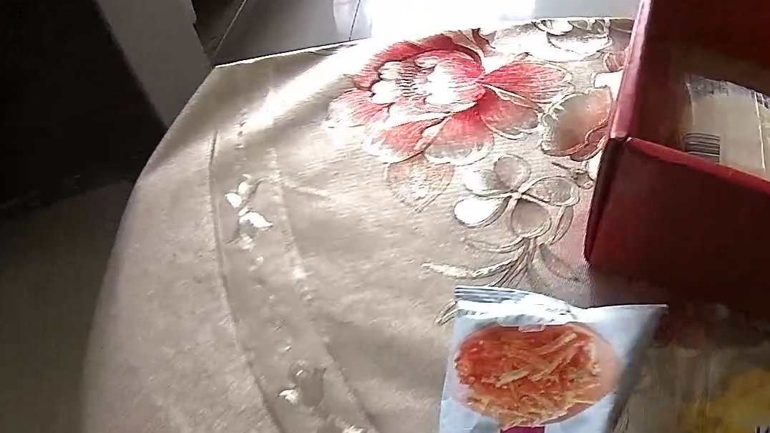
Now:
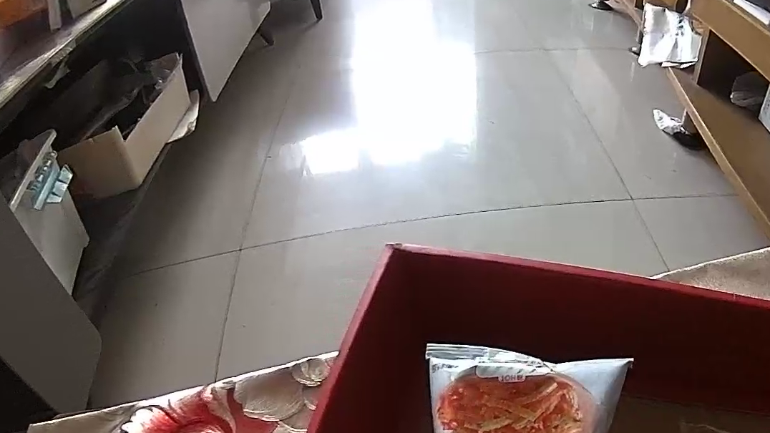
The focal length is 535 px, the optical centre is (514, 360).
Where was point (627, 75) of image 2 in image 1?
out of view
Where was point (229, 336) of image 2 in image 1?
hidden
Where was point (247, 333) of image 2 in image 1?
hidden
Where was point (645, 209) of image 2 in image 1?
hidden
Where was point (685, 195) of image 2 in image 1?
out of view
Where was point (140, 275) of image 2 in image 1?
hidden
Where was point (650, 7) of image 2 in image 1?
out of view
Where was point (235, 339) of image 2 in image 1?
hidden
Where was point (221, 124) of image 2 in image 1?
out of view
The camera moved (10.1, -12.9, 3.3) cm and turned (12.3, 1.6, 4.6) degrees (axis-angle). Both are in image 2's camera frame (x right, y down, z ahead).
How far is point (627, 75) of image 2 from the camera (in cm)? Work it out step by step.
Same point in image 1: out of view, so can't triangulate
Depth ≈ 98.7 cm
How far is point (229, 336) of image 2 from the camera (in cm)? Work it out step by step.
Same point in image 1: hidden, so can't triangulate
Depth ≈ 58.5 cm
